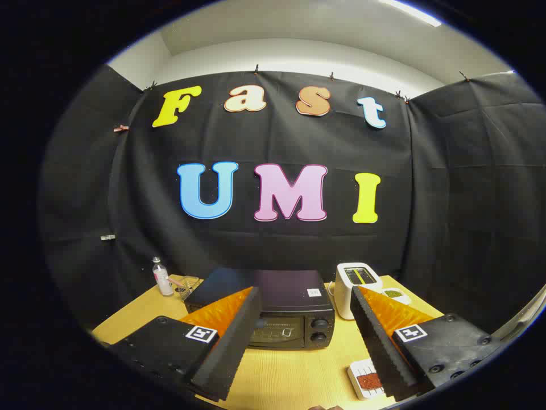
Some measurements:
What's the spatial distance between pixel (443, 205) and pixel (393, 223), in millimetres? Approximately 363 mm.
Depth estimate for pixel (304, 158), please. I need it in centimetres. Approximately 92.1 cm.
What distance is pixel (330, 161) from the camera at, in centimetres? Approximately 92.7 cm.
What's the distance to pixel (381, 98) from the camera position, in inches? Approximately 37.6 in.
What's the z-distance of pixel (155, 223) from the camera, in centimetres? Approximately 86.2 cm.
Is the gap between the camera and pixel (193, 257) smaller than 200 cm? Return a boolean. True
